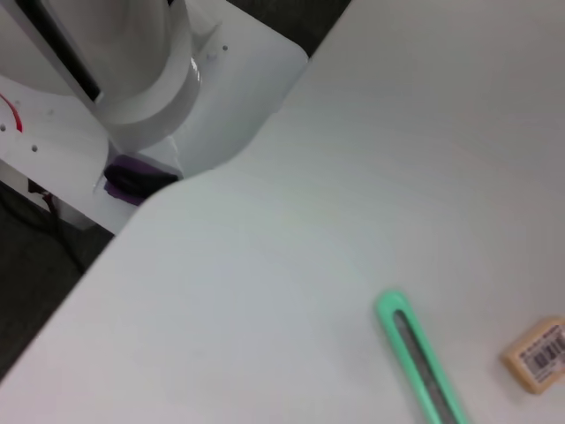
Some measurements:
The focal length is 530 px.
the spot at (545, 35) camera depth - 29.1 cm
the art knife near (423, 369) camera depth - 24.6 cm
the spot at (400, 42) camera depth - 28.6 cm
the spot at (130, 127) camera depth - 70.1 cm
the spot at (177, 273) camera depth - 25.4 cm
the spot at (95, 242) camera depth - 108.2 cm
